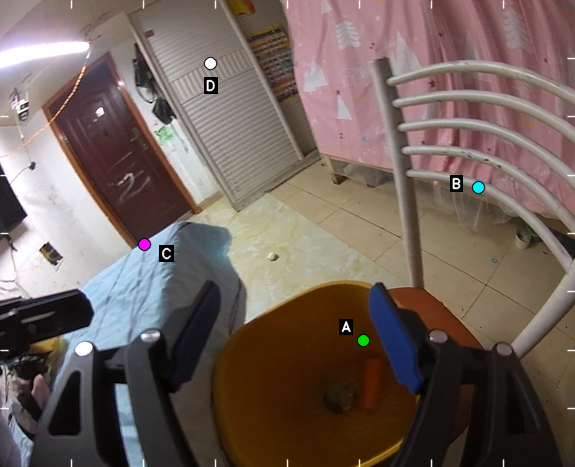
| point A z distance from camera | 33.1 centimetres. |
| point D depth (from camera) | 153.8 centimetres. |
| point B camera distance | 23.3 centimetres. |
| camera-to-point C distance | 34.2 centimetres. |
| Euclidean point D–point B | 199.4 centimetres. |
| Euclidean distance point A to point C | 35.8 centimetres. |
